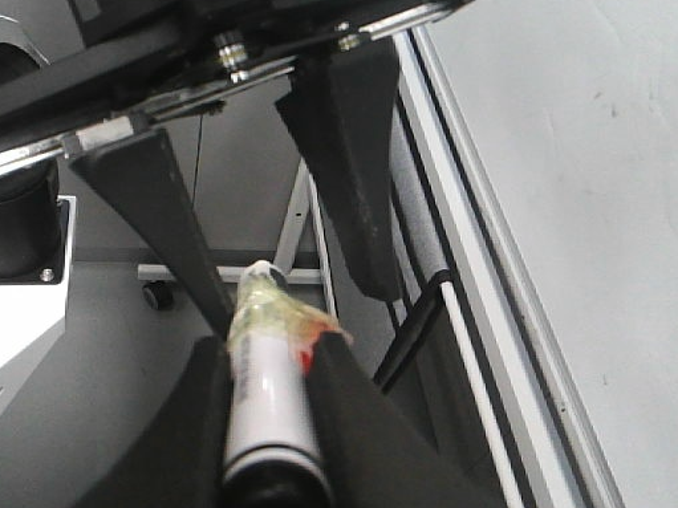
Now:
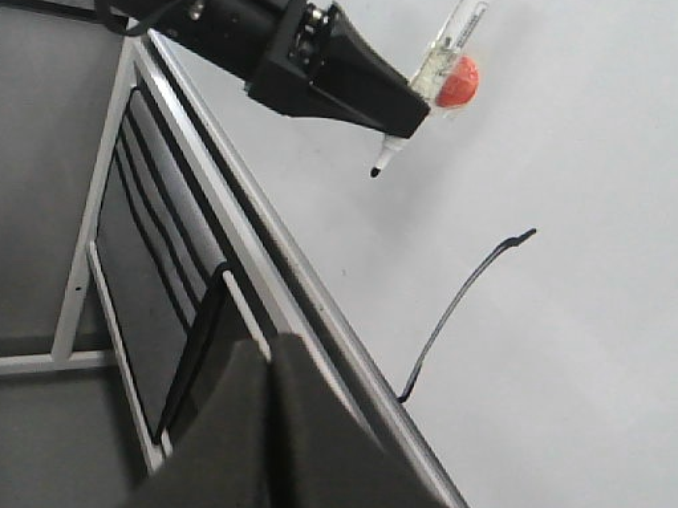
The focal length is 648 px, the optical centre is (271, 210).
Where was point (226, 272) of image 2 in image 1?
[445, 284]
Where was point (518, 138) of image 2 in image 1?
out of view
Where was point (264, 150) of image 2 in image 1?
[510, 157]
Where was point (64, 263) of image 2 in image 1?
[286, 187]
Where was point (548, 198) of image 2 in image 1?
out of view
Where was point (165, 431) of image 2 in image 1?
hidden
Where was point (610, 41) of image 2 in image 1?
out of view
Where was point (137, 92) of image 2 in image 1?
hidden
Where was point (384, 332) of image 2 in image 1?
[653, 494]
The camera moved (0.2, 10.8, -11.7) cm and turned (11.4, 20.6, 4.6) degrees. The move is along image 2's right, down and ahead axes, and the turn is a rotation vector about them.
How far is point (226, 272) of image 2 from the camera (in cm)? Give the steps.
Match in image 1: (445, 284)
Lens distortion: small
Without the rotation = (445, 284) rotated by (-11.4, -20.6, -4.6) degrees = (220, 411)
Disparity in y = 411 - 272 = 139 px
Pixels from centre = 411 - 210 = 201 px
Depth = (focal length · move down - pixels from centre · move ahead) / disparity = (648 · 10.8 - 201 · (-11.7)) / 139 = (6998.4 - (-2351.7)) / 139 = 9350.1 / 139 = 67.3 cm
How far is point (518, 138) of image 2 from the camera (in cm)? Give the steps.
Match in image 1: out of view, so can't triangulate
Depth by eye ≈ 35.9 cm
